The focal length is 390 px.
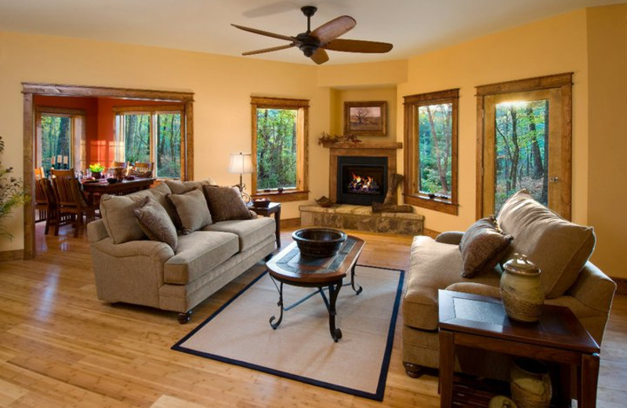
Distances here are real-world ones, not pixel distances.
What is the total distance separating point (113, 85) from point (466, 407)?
5.44 meters

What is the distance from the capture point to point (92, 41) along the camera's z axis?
5.06 meters

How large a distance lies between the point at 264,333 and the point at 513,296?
5.93 feet

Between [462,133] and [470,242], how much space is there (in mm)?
3113

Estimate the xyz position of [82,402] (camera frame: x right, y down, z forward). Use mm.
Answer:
(-1271, 1090, 2123)

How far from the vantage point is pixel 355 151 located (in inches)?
272

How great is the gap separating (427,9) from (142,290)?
3.88 m

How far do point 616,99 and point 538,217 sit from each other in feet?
7.19

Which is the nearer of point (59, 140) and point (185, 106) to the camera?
point (185, 106)

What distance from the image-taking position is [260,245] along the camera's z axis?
450 cm

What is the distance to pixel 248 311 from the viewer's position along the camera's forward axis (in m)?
3.34

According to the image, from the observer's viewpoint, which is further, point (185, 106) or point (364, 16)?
point (185, 106)

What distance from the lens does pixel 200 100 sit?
19.3 feet

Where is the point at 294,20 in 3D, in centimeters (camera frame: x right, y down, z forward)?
(-22, -209, 441)

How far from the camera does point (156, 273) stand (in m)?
3.10

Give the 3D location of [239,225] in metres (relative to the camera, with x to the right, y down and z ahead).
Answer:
(-0.82, 0.24, 4.26)

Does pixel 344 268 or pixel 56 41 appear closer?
pixel 344 268

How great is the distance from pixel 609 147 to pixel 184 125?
17.8ft

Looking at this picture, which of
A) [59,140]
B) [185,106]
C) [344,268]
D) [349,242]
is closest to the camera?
[344,268]

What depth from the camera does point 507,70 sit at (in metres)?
4.73

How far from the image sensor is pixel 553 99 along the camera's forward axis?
14.0ft

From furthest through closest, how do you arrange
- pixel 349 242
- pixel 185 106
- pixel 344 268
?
pixel 185 106
pixel 349 242
pixel 344 268

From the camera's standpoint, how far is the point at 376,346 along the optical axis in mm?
2742
